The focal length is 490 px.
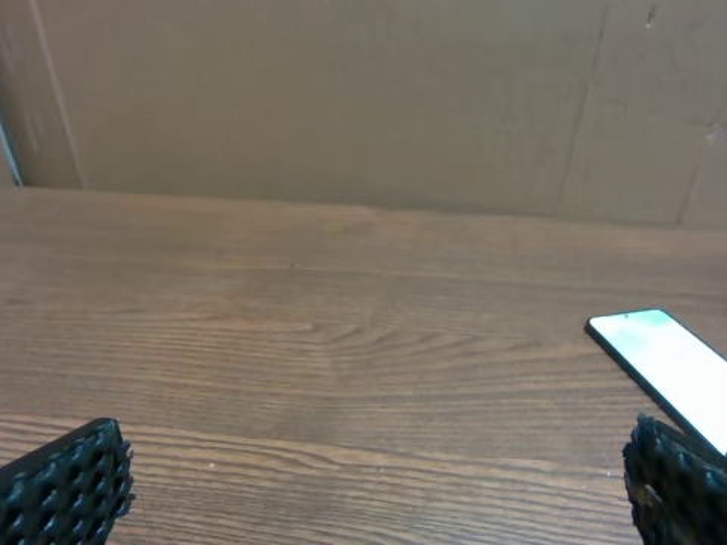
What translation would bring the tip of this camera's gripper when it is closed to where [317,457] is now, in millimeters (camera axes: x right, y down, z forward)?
(-27, 76, 196)

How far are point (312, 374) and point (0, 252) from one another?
385 millimetres

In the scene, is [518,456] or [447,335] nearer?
[518,456]

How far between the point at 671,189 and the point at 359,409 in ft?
1.59

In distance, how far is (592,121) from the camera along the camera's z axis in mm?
553

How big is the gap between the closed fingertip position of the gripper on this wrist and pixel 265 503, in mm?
200

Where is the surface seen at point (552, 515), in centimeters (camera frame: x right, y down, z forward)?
(10.1, 13.1, 26.2)

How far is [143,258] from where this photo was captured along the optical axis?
0.50 meters

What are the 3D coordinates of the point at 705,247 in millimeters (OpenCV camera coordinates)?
(382, -28, 546)

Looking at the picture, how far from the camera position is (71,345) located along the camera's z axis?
37.7 centimetres

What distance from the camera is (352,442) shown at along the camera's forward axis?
0.30m

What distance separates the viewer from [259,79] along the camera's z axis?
0.59 m

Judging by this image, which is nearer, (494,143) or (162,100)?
(494,143)

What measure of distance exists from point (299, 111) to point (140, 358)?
363 millimetres

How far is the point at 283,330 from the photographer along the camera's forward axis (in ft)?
1.31

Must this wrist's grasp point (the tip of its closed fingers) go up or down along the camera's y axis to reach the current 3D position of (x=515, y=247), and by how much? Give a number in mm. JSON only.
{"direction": "up", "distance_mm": 61}

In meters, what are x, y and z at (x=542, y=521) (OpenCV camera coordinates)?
(0.095, 0.132, 0.259)

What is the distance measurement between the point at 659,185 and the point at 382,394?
17.85 inches

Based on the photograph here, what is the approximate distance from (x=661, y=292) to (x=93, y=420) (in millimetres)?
483

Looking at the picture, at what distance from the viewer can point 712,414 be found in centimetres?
31.7

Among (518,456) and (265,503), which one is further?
(518,456)

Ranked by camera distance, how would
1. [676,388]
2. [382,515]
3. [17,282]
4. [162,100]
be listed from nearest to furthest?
1. [382,515]
2. [676,388]
3. [17,282]
4. [162,100]

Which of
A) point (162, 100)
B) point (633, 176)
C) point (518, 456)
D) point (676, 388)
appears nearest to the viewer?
point (518, 456)

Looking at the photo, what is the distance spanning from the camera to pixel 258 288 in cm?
45.3

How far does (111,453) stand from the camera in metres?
0.09

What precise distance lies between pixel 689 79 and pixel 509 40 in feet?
0.64

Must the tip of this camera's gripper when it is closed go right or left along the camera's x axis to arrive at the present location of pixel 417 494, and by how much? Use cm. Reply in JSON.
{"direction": "right", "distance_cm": 3.1}
